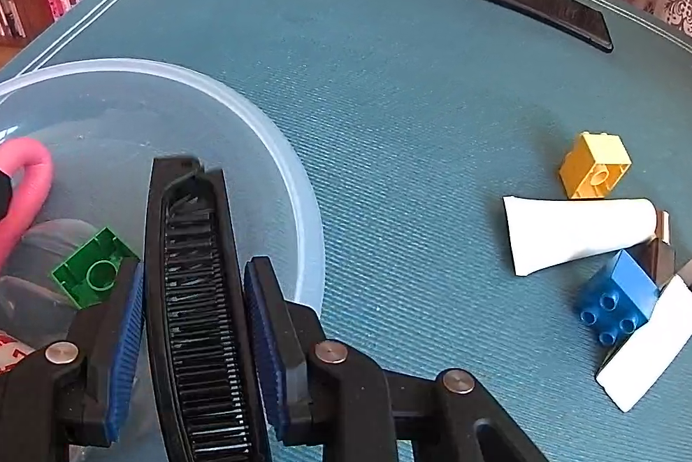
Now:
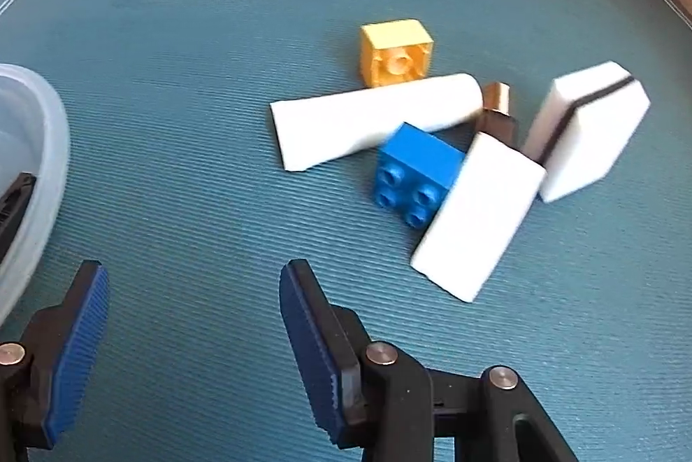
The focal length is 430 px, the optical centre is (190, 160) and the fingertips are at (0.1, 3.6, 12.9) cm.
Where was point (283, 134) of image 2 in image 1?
[514, 235]
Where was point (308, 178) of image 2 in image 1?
[526, 283]
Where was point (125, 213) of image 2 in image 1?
[361, 297]
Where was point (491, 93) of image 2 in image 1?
[659, 220]
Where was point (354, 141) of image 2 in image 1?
[571, 254]
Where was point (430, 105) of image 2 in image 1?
[623, 225]
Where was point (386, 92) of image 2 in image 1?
[597, 208]
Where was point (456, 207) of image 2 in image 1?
[645, 335]
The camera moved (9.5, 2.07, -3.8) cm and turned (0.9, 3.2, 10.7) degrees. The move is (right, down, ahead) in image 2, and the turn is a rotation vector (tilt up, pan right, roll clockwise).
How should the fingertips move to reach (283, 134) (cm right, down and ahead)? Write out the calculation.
Match in image 1: (514, 235)
Lens distortion: too large to triangulate
Depth by eye ≈ 19.4 cm
Right of the camera = (x - centre x) · depth / focal length = (283 - 190) · 19.4 / 430 = 4.2 cm
Down from the camera = (y - centre y) · depth / focal length = (134 - 160) · 19.4 / 430 = -1.2 cm
From the fingertips = (right, down, depth) - fingertips = (4.2, -1.2, 19.4) - (0.1, 3.6, 12.9) = (4.1, -4.8, 6.5) cm
Would the fingertips close on that exact spot? no
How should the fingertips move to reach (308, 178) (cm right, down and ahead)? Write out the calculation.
Match in image 1: (526, 283)
Lens distortion: too large to triangulate
Depth by eye ≈ 18.6 cm
Right of the camera = (x - centre x) · depth / focal length = (308 - 190) · 18.6 / 430 = 5.1 cm
Down from the camera = (y - centre y) · depth / focal length = (178 - 160) · 18.6 / 430 = 0.8 cm
From the fingertips = (right, down, depth) - fingertips = (5.1, 0.8, 18.6) - (0.1, 3.6, 12.9) = (5.0, -2.8, 5.7) cm
Would the fingertips close on that exact spot? no
